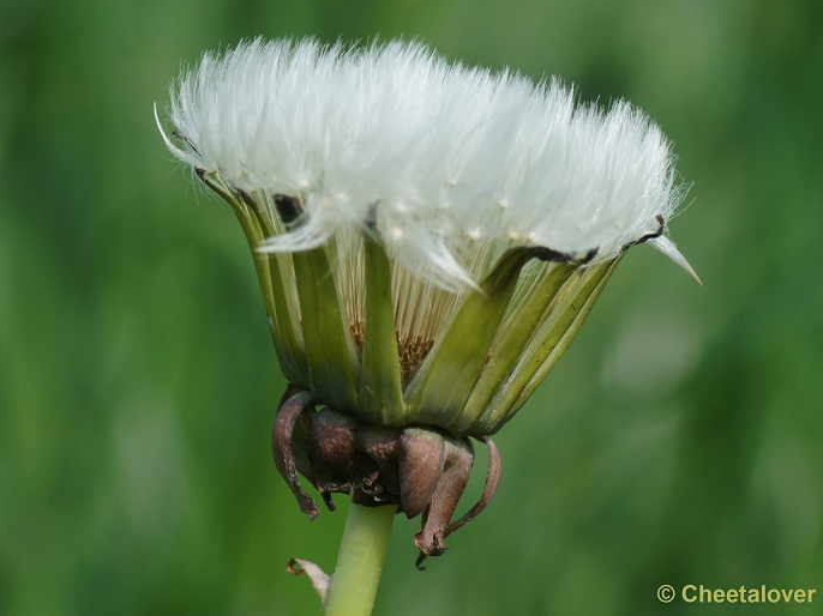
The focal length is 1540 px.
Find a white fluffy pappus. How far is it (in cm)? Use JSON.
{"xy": [424, 154], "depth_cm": 8.5}
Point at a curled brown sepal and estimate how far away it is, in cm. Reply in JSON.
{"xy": [445, 499], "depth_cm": 9.1}
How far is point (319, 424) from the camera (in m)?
0.090
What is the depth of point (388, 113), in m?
0.086
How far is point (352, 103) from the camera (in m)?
0.087
